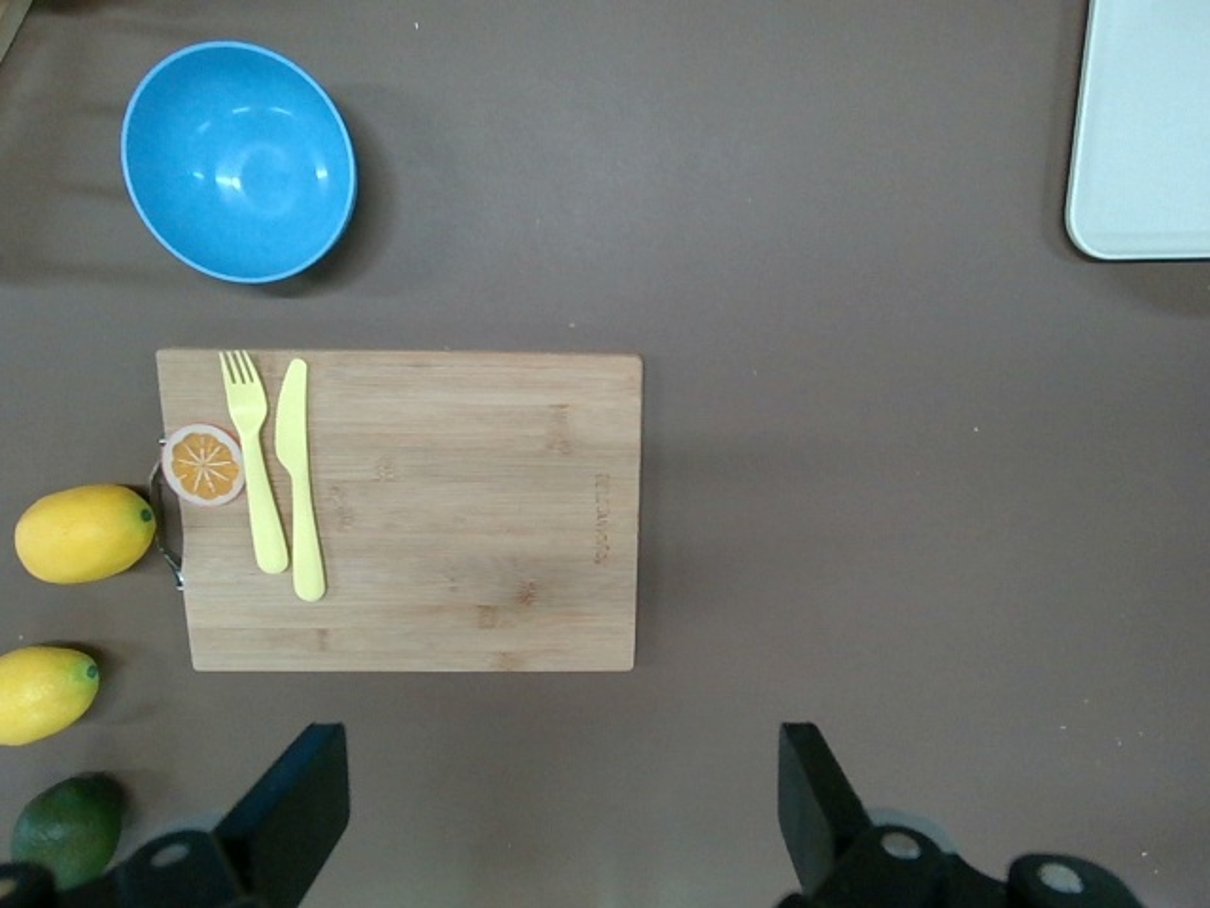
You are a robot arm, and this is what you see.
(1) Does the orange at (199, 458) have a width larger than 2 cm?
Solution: Yes
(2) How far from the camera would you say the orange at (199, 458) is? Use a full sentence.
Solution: The orange at (199, 458) sits 49.9 cm from the camera.
